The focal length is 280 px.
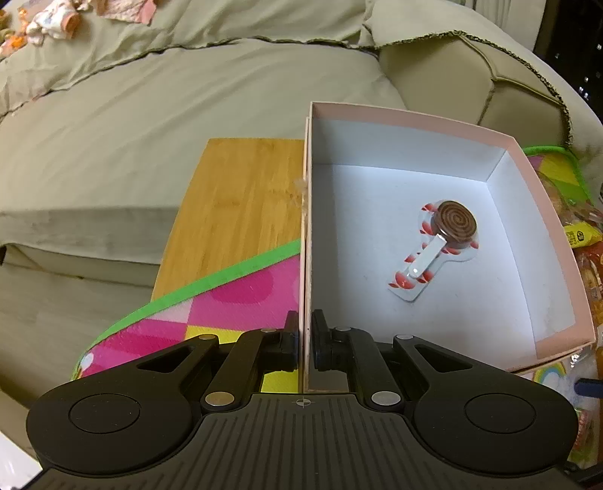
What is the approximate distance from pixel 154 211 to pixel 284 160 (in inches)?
7.28

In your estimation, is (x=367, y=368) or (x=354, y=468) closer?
(x=354, y=468)

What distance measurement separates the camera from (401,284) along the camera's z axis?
0.587ft

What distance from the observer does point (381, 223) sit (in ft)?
0.67

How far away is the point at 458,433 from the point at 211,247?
16.6 cm

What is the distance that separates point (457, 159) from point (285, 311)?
0.654 feet

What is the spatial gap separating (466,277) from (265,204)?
0.506 feet

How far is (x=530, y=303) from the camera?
164 millimetres

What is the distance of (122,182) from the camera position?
0.31 metres

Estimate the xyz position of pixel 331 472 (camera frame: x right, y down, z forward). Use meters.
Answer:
(0.005, 0.040, 0.037)

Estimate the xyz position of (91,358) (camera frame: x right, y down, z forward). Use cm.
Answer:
(-13.2, 7.2, 12.7)

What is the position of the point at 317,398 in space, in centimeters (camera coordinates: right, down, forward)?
(0.3, 3.7, 6.0)

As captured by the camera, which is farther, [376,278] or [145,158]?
[145,158]

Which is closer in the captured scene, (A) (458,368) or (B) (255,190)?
(A) (458,368)

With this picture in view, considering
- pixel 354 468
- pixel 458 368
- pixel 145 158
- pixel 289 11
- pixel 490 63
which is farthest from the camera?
pixel 289 11

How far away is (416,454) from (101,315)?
0.70 metres

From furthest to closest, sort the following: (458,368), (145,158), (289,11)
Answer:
(289,11) → (145,158) → (458,368)

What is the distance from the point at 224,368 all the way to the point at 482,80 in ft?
0.91

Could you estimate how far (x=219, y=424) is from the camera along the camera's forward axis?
0.05m

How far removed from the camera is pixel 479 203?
21.8 cm

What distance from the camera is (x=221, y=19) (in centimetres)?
46.9

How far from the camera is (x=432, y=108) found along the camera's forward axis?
0.962ft

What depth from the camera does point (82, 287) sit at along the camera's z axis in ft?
1.78
